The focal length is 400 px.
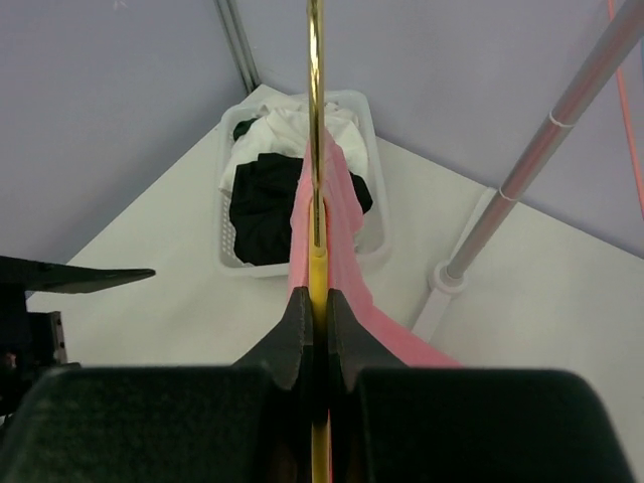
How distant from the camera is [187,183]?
77.7 centimetres

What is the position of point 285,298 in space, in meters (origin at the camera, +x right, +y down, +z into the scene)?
(-0.066, 0.085, 0.640)

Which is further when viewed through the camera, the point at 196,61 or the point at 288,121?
the point at 196,61

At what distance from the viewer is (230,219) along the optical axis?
2.016 feet

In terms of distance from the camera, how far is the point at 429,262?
0.648 meters

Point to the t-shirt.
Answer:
[347,211]

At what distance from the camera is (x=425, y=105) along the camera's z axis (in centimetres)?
65.4

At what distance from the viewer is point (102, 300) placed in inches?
26.49

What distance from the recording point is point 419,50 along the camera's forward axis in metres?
0.580

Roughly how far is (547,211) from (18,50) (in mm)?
840

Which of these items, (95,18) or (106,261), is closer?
(95,18)

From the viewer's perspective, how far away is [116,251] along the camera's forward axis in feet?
2.355

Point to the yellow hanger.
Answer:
(317, 270)

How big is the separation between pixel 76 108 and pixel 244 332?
45.7 centimetres

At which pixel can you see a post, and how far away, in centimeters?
[523, 166], 35.0 centimeters

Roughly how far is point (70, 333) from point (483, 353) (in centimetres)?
65.8

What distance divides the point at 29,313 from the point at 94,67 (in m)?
0.486

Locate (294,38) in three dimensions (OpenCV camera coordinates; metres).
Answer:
(-0.058, -0.382, 0.722)

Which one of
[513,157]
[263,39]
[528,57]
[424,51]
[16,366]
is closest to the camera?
[16,366]

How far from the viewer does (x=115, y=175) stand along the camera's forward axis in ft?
2.501
